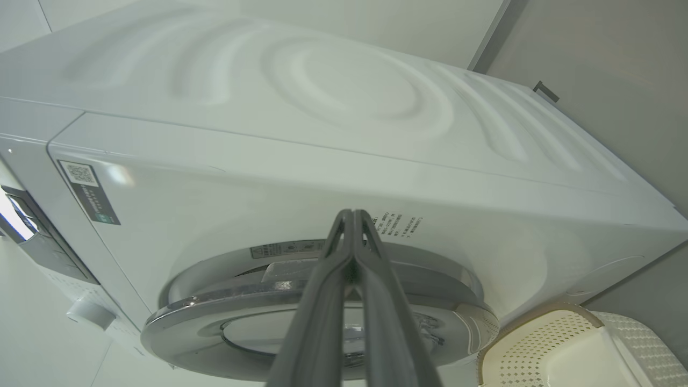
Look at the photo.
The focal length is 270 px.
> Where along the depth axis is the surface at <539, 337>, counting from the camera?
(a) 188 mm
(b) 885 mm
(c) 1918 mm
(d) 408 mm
(d)
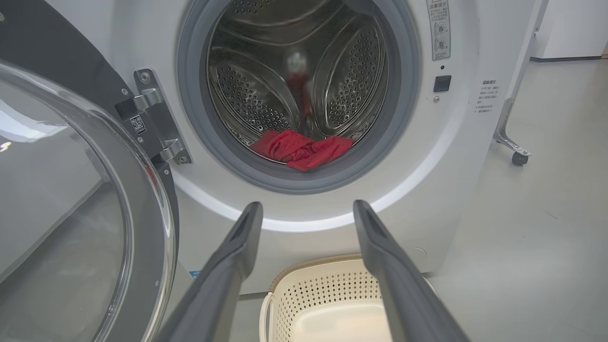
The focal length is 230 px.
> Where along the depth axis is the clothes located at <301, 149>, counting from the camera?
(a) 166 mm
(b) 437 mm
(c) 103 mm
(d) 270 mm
(b)
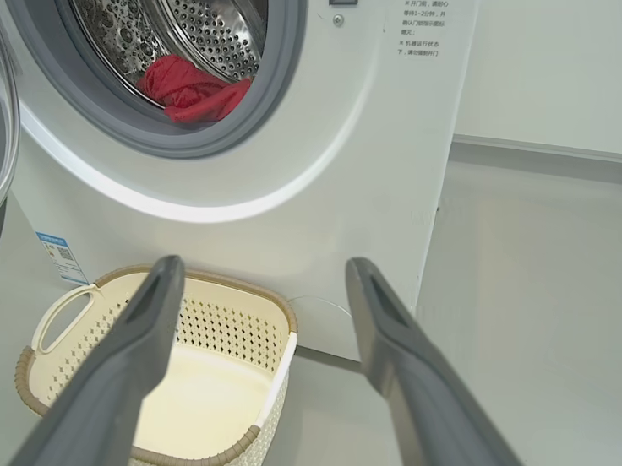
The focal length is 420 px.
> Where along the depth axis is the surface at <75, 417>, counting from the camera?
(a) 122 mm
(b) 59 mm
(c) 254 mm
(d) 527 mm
(b)
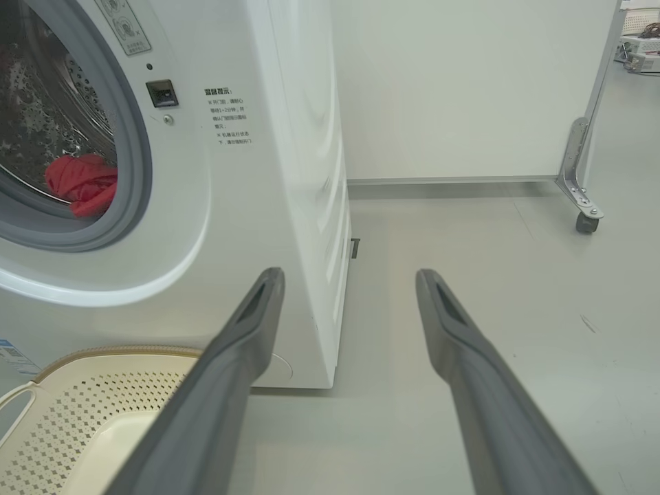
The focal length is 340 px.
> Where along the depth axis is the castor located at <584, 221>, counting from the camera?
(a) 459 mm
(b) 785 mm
(b)
